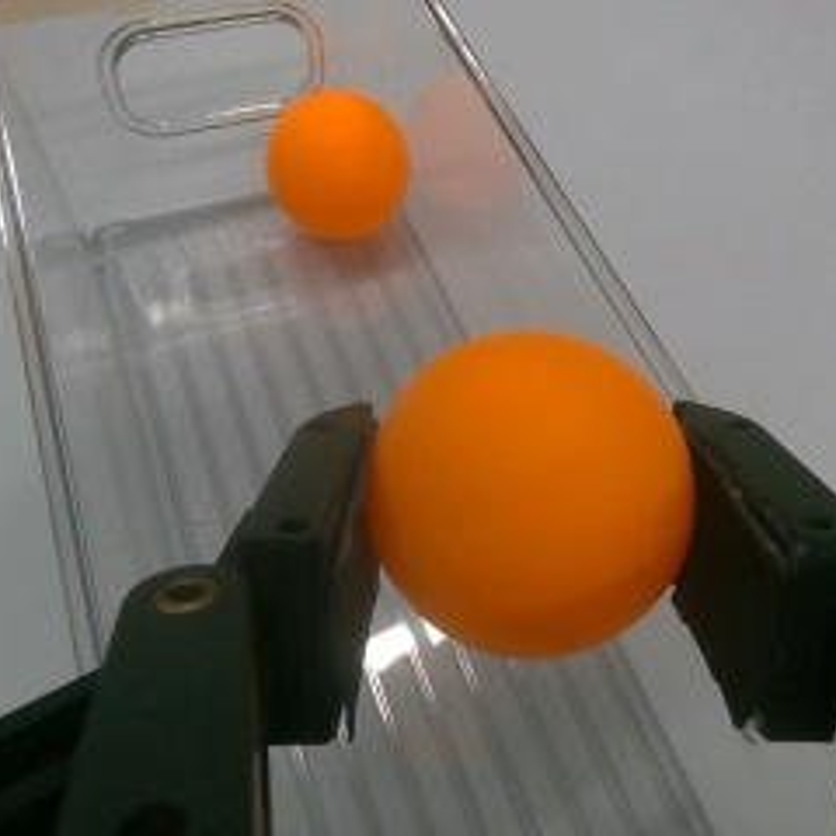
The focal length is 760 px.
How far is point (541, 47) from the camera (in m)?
0.285
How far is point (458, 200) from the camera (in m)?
0.244
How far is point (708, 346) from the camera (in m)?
0.225
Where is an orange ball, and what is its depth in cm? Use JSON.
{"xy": [534, 478], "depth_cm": 6.9}
